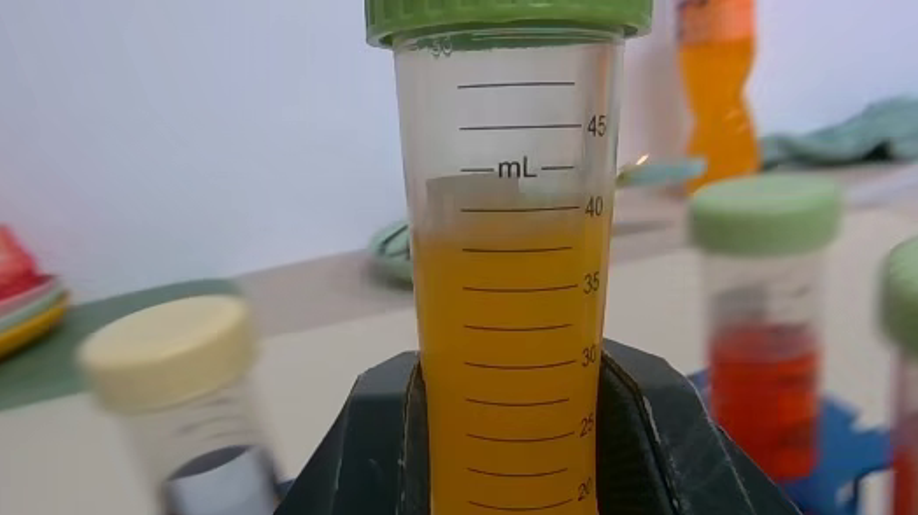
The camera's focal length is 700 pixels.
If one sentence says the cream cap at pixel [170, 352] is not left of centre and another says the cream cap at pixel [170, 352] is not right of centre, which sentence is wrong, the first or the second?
the first
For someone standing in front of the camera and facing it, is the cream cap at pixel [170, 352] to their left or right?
right
